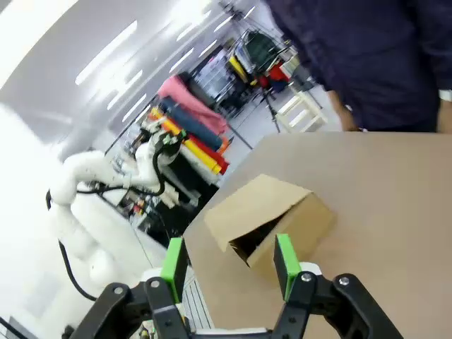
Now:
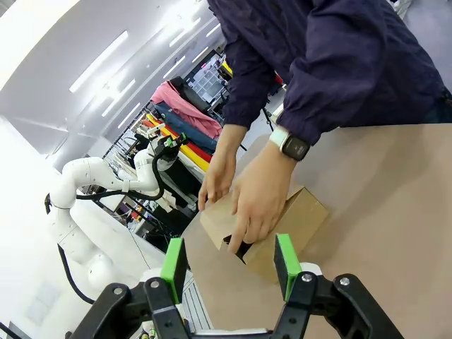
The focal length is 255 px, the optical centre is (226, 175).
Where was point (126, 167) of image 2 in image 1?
[129, 160]
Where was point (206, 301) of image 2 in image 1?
[207, 300]
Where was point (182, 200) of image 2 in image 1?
[185, 196]
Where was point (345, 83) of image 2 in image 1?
moved
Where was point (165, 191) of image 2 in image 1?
[167, 186]
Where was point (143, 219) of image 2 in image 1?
[145, 213]
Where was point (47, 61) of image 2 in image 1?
[53, 53]
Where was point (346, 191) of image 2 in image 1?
[352, 196]
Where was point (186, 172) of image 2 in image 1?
[189, 168]
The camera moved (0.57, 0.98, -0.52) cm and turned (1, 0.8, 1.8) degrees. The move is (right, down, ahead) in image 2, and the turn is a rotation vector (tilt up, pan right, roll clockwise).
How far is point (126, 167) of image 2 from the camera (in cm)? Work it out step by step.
Match in image 1: (129, 160)
Lens distortion: too large to triangulate
Depth by eye ≈ 206.8 cm
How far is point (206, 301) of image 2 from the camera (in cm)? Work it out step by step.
Match in image 1: (207, 300)
Lens distortion: too large to triangulate
Depth by eye ≈ 60.7 cm
